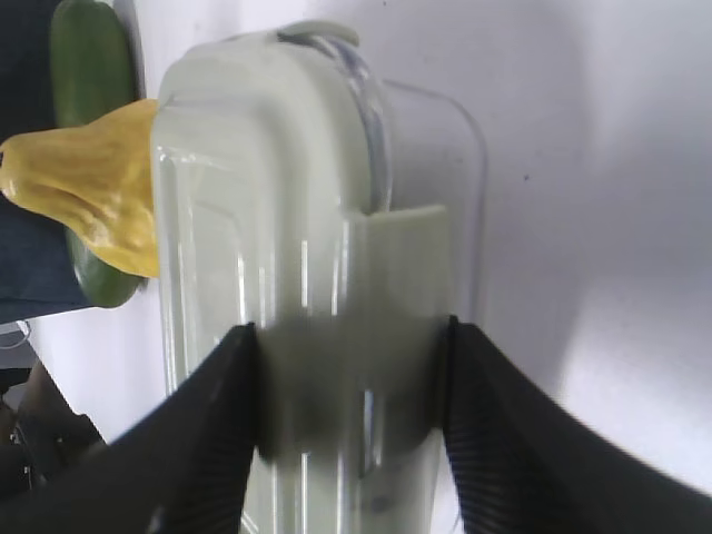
When you look at this picture and think about how far things are from the camera, which would you say is nearer, the lunch box near (x=300, y=289) or the spot at pixel (x=102, y=362)?
lunch box near (x=300, y=289)
I need the depth offset of the spot at pixel (x=138, y=245) relative to the spot at pixel (x=383, y=435), please. Answer in cm. Leave out the unit.
12.2
Is the spot at pixel (x=69, y=339) nearer to the point the photo was taken from than the spot at pixel (x=38, y=255)? (Y/N)
N
For this photo, is the spot at pixel (x=245, y=455) or the spot at pixel (x=394, y=70) closer to the camera?
spot at pixel (x=245, y=455)
